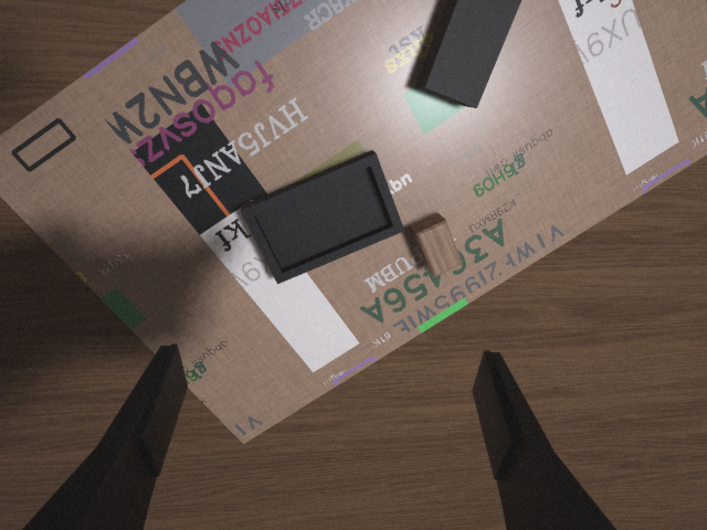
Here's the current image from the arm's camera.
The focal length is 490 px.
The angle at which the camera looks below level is 68 deg.
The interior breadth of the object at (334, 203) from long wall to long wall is 4.0 centimetres.
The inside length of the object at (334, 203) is 7.3 centimetres.
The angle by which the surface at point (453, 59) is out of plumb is 90 deg.
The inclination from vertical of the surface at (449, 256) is 90 deg.
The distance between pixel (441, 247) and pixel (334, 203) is 7.1 centimetres.
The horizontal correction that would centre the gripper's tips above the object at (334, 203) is 1.7 centimetres.
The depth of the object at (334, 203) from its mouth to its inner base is 0.8 centimetres.
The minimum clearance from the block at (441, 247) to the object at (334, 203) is 0.6 centimetres.
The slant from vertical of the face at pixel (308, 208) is 90 deg.
